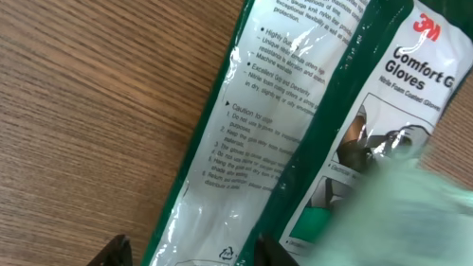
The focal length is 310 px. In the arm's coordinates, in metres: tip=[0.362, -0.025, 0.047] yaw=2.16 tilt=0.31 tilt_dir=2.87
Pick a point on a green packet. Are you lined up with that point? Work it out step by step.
Green packet: at (303, 8)
Where the gripper would land: (167, 189)
Offset right in the image ≈ 0.059 m
Offset up in the image ≈ 0.080 m
Image right, in the arm's axes = (cos(yaw), sin(yaw)) = (cos(2.16), sin(2.16)) = (-0.556, 0.831)
Image up, in the arm's axes = (-sin(yaw), cos(yaw)) = (-0.831, -0.556)
Move = offset right * image right + offset up * image up = 0.059 * (-0.556, 0.831) + 0.080 * (-0.831, -0.556) = (-0.099, 0.005) m
Target = tip + move = (0.362, -0.025) + (-0.099, 0.005) = (0.263, -0.020) m
Length of the move = sqrt((-0.099)^2 + 0.005^2) = 0.099 m
Lined up (within 0.02 m)? 0.099 >= 0.02, so no
